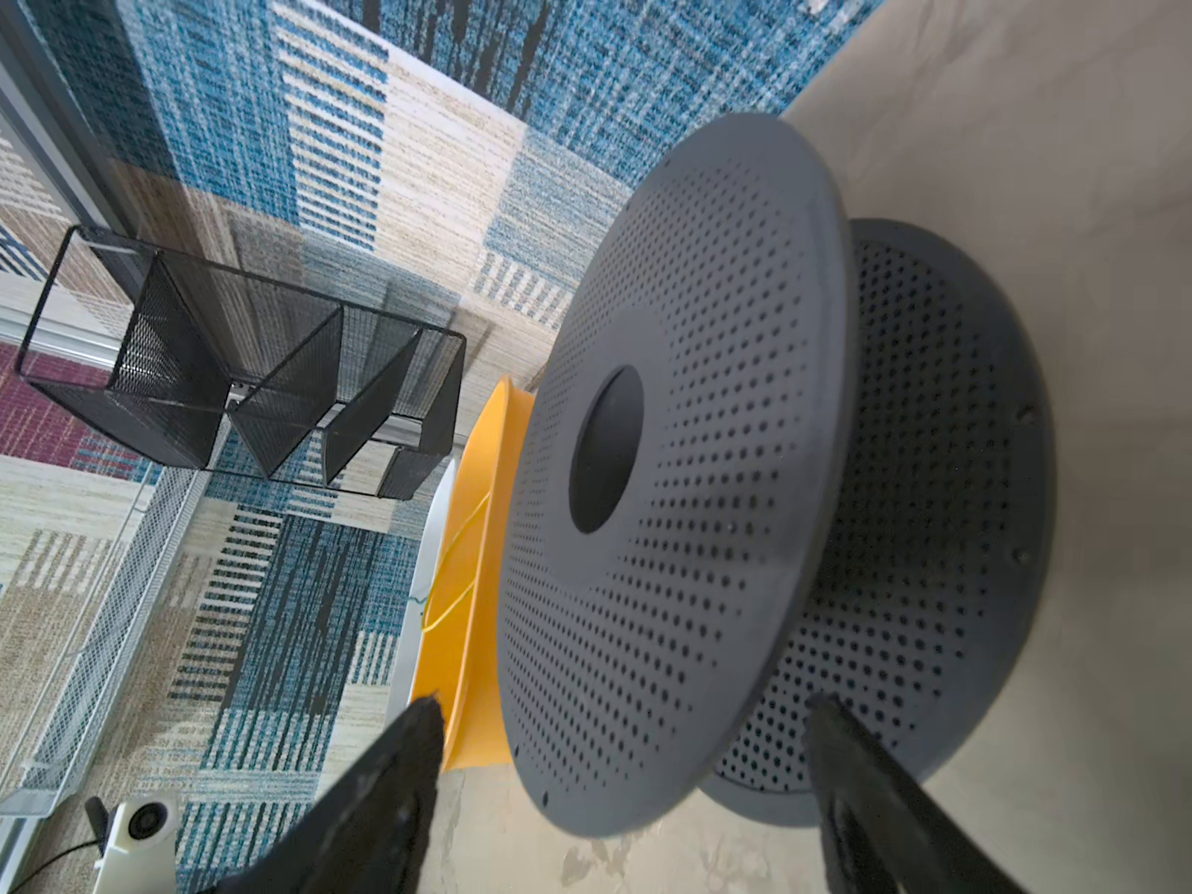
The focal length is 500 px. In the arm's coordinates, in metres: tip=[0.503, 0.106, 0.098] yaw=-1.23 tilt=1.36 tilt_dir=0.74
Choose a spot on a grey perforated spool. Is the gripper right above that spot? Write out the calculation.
Grey perforated spool: at (650, 597)
Spot straight below the gripper: (667, 733)
Offset right in the image: about -0.004 m
Offset up in the image: about 0.027 m
Image right, in the arm's axes = (cos(yaw), sin(yaw)) = (cos(-1.23), sin(-1.23)) = (0.334, -0.942)
Image up, in the arm's axes = (-sin(yaw), cos(yaw)) = (0.942, 0.334)
Move = offset right * image right + offset up * image up = -0.004 * (0.334, -0.942) + 0.027 * (0.942, 0.334) = (0.024, 0.013) m
New position = tip + move = (0.503, 0.106) + (0.024, 0.013) = (0.527, 0.119) m
Distance to move = sqrt(0.024^2 + 0.013^2) = 0.027 m
Lined up (within 0.02 m)? 0.027 >= 0.02, so no
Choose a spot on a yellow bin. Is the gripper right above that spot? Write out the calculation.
Yellow bin: at (471, 731)
Spot straight below the gripper: (667, 733)
Offset right in the image: about -0.198 m
Offset up in the image: about 0.031 m
Image right, in the arm's axes = (cos(yaw), sin(yaw)) = (cos(-1.23), sin(-1.23)) = (0.334, -0.942)
Image up, in the arm's axes = (-sin(yaw), cos(yaw)) = (0.942, 0.334)
Move = offset right * image right + offset up * image up = -0.198 * (0.334, -0.942) + 0.031 * (0.942, 0.334) = (-0.037, 0.197) m
New position = tip + move = (0.503, 0.106) + (-0.037, 0.197) = (0.466, 0.303) m
Distance to move = sqrt((-0.037)^2 + 0.197^2) = 0.200 m
Lined up (within 0.02 m)? 0.200 >= 0.02, so no
